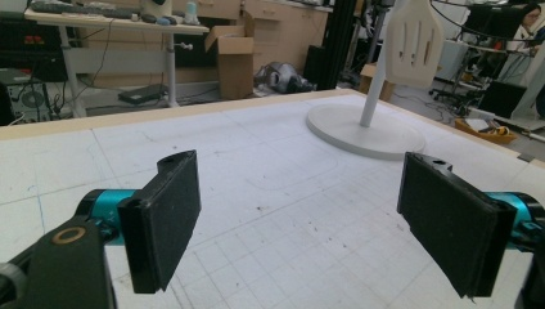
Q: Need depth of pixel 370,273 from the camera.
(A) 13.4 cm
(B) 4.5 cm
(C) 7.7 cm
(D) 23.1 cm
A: D
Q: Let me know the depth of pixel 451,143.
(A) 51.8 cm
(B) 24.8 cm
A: A
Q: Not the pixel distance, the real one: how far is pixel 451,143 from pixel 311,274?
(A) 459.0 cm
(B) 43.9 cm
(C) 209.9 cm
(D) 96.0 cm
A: B
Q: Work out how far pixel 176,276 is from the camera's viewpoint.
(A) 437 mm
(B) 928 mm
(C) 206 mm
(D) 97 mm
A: C
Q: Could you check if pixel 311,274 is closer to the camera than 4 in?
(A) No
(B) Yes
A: A
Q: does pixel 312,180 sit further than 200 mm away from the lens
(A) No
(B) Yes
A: B
